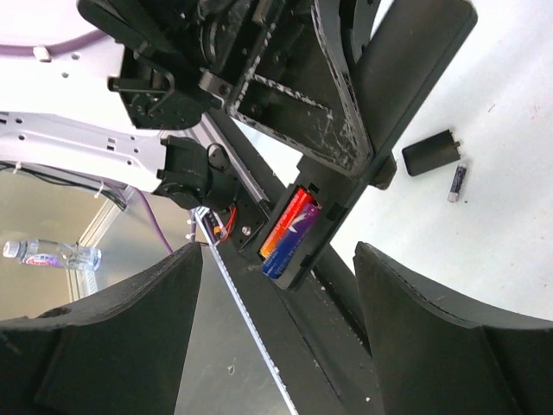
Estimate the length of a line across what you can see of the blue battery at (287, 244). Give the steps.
Real size ~ 4.3 cm
Edge pixels: (268, 275), (314, 205)
Apparent size = sqrt((314 - 268)**2 + (275 - 205)**2) = 84 px
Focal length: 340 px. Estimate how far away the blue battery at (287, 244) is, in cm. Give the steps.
Distance from the camera = focal length * real size / apparent size = 340 * 4.3 / 84 = 17.4 cm
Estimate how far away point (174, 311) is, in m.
0.112
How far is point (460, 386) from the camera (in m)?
0.065
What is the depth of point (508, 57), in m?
0.359
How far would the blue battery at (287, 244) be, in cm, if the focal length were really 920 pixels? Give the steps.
Distance from the camera = focal length * real size / apparent size = 920 * 4.3 / 84 = 47.1 cm
